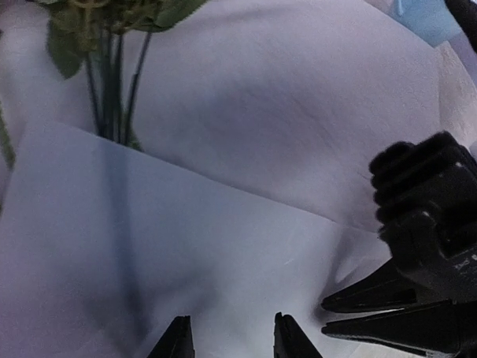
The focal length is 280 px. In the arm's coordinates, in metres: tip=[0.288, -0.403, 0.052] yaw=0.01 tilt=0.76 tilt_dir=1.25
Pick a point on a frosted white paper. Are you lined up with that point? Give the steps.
Frosted white paper: at (213, 236)
Spot straight below the gripper: (208, 309)
Offset right in the picture ≈ 0.003 m
Offset up in the picture ≈ 0.038 m
Picture right, in the arm's axes = (cos(yaw), sin(yaw)) = (cos(0.01), sin(0.01)) = (1.000, 0.010)
Picture up, in the arm's axes = (-sin(yaw), cos(yaw)) = (-0.010, 1.000)
Move = offset right × picture right + offset up × picture up = 0.003 × (1.000, 0.010) + 0.038 × (-0.010, 1.000) = (0.003, 0.038) m
New position = tip + move = (0.288, -0.403) + (0.003, 0.038) = (0.291, -0.365) m
Length of the move = √(0.003² + 0.038²) = 0.038 m
Lined up (within 0.02 m)? 0.038 ≥ 0.02, so no
